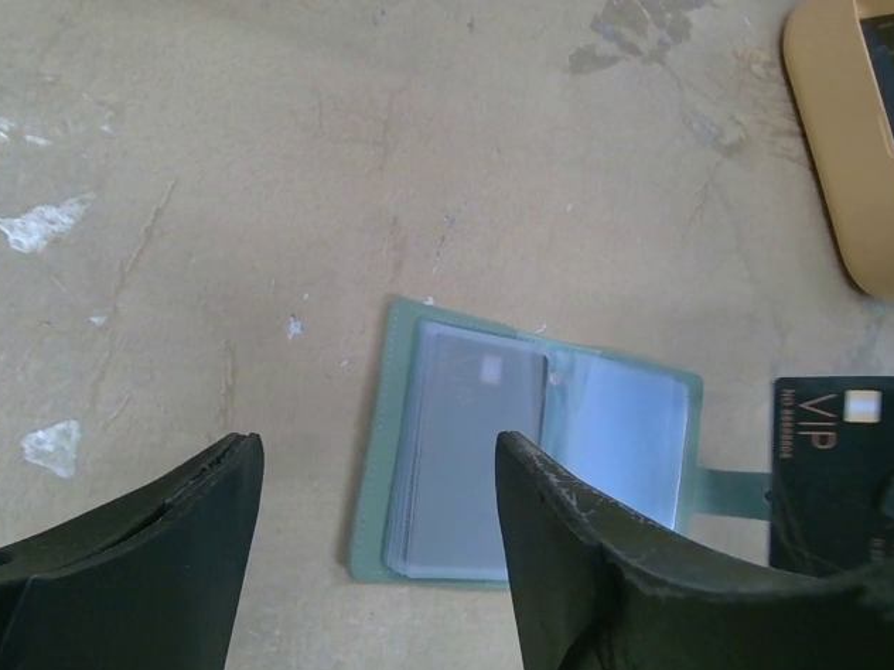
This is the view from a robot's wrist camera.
If the black card located at (862, 453) drifted to the left in the image, would it gain clearance from the grey-looking card located at (471, 426)?

No

If the grey-looking card located at (471, 426) is dragged toward the black card located at (862, 453), which side of the grey-looking card located at (471, 426) leads, left or right?

Right

Which vertical edge of the picture, left or right, is nearest to the tan tray located at (889, 255)?

Right

Which image half, left or right, should the arm drop a lid in so it is on the other side from the part of the tan tray located at (889, 255)?

Left

